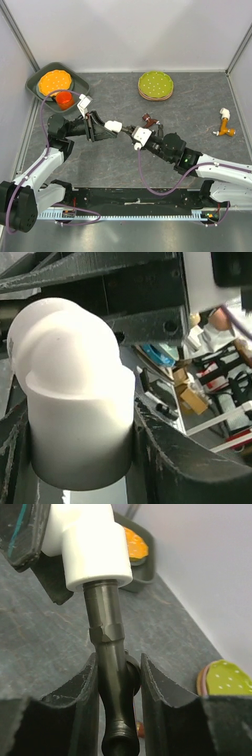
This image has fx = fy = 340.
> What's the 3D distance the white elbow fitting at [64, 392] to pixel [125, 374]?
~2.1 cm
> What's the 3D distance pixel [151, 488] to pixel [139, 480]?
~1.5 cm
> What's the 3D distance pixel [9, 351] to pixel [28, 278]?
~6.9 cm
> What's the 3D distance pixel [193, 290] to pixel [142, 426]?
~13.3 cm
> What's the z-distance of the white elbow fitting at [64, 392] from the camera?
~9.4 cm
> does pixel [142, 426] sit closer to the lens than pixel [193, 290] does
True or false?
true
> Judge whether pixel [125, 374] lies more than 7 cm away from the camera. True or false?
true
